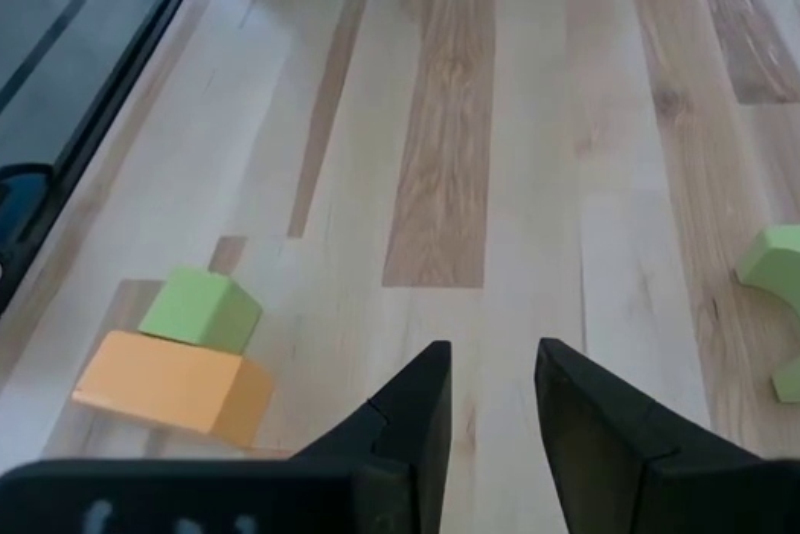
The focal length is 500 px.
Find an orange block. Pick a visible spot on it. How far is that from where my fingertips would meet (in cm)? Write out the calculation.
Where the fingertips would meet: at (495, 363), depth ~ 10.9 cm
Orange block: at (183, 386), depth ~ 18.0 cm
Forward = object depth - fingertip depth = 18.0 - 10.9 = 7.1 cm
Right of the fingertips ~ -10.6 cm
Down from the fingertips ~ 2.1 cm
Total distance = sqrt(forward**2 + right**2 + down**2) = sqrt(7.1**2 + (-10.6)**2 + 2.1**2) = 12.9 cm
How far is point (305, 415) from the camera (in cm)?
20.1
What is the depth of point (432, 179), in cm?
25.6
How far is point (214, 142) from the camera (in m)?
0.285
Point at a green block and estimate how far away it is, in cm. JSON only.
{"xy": [203, 313], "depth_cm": 19.4}
